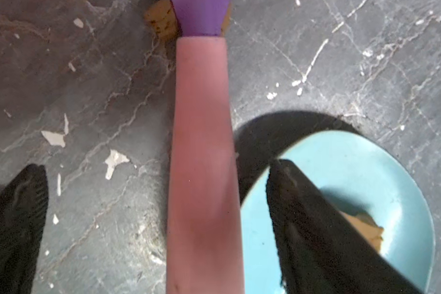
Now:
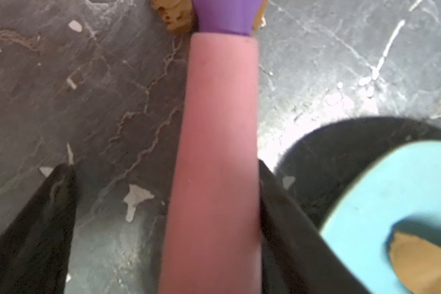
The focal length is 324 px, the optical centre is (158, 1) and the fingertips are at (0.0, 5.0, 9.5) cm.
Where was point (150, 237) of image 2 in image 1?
[123, 192]
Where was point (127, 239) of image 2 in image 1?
[105, 193]
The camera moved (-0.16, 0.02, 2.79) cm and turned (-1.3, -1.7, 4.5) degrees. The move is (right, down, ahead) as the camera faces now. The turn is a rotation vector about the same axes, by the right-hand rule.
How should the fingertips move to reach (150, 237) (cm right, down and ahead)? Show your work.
Same point in image 1: (123, 192)
Lens distortion: small
Corrected for the turn = (123, 192) rotated by (1.3, 1.7, -4.5) degrees = (148, 184)
Shift in y = 184 - 237 = -53 px
Pixels from centre = 184 - 1 = 183 px
Depth = (focal length * move down - pixels from centre * move ahead) / shift = (324 * 0.02 - 183 * 2.79) / (-53) = (6.48 - 510.57) / (-53) = -504.09 / (-53) = 9.5 cm
Right of the camera: about -0.2 cm
Down from the camera: about 6.5 cm
From the fingertips = (right, down, depth) - fingertips = (-0.2, 6.5, 9.5) - (0.0, 5.0, 9.5) = (-0.2, 1.5, 0.0) cm
If I closed now, would that point be between the fingertips? maybe
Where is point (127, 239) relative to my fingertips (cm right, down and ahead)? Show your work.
Same point in image 1: (105, 193)
Lens distortion: small
Corrected for the turn = (105, 193) rotated by (1.3, 1.7, -4.5) degrees = (130, 186)
Shift in y = 186 - 239 = -53 px
Pixels from centre = 186 - 1 = 185 px
Depth = (focal length * move down - pixels from centre * move ahead) / shift = (324 * 0.02 - 185 * 2.79) / (-53) = (6.48 - 516.15) / (-53) = -509.67 / (-53) = 9.6 cm
Right of the camera: about -0.9 cm
Down from the camera: about 6.6 cm
From the fingertips = (right, down, depth) - fingertips = (-0.9, 6.6, 9.6) - (0.0, 5.0, 9.5) = (-0.9, 1.6, 0.1) cm
If I closed now, would that point be between the fingertips? maybe
